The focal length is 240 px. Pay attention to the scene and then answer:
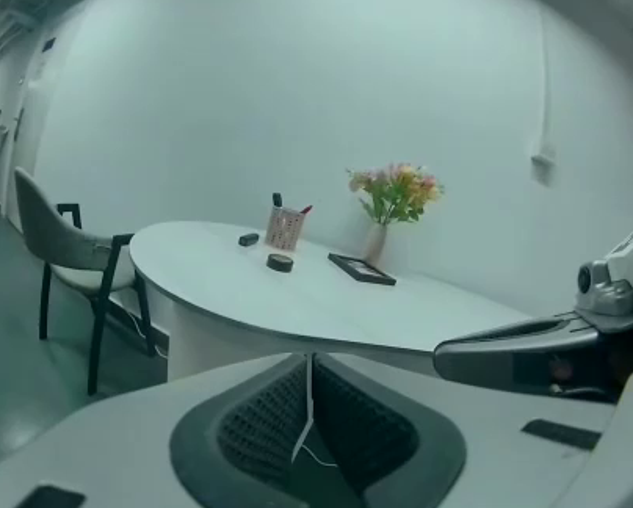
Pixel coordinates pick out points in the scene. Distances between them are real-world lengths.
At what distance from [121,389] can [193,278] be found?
38.31 inches

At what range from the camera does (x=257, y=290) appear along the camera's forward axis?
0.328 meters

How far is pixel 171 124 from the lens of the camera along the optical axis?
87.5cm

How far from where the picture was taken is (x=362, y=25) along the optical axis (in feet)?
2.267

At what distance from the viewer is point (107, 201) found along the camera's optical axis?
0.997m

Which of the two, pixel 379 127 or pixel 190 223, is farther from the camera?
pixel 379 127

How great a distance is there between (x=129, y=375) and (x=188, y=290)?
1033 mm

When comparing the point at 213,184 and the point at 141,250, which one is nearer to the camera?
the point at 141,250

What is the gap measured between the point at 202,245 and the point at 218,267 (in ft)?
0.369

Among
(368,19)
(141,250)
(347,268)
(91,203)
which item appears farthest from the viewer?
(91,203)

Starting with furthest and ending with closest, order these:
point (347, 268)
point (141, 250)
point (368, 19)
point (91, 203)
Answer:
point (91, 203) > point (368, 19) > point (347, 268) > point (141, 250)

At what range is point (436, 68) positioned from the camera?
2.241 feet

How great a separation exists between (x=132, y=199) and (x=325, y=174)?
3.109 ft

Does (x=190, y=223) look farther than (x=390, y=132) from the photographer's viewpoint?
No

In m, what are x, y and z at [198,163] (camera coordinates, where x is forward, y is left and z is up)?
(0.878, 0.493, 0.372)

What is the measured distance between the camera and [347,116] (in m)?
0.764

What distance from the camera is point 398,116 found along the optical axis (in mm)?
737

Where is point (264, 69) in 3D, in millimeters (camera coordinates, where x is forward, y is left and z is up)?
(778, 208, 737)

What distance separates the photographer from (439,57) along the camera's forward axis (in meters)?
0.672

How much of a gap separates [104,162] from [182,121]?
594 mm

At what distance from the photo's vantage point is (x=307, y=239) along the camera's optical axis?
84.7 centimetres

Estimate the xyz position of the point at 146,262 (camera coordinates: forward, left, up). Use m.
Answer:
(0.291, 0.240, -0.015)

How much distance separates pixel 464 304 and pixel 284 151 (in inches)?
30.21
